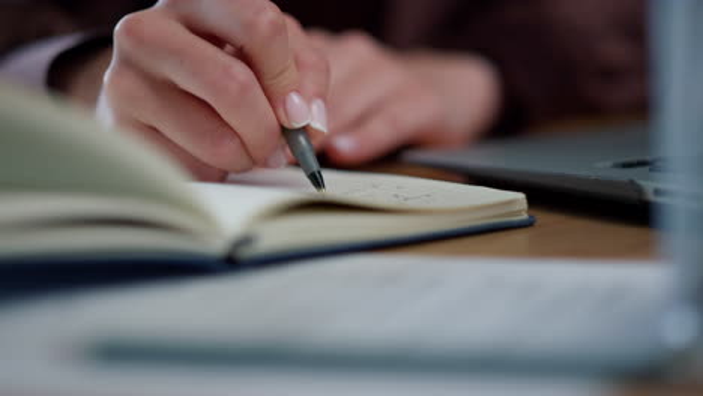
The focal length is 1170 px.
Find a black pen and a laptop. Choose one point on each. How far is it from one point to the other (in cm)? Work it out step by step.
Black pen: pixel (305, 155), depth ≈ 50.9 cm
Laptop: pixel (562, 162), depth ≈ 55.1 cm
Offset in the image plane ≈ 11.9 cm
Depth offset = 55.1 - 50.9 = 4.2 cm
Total distance = √(offset in the image plane² + depth offset²) = √(11.9² + 4.2²) = 12.6 cm
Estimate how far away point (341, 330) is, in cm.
36.5
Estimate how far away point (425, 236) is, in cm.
46.2
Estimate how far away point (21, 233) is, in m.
0.400
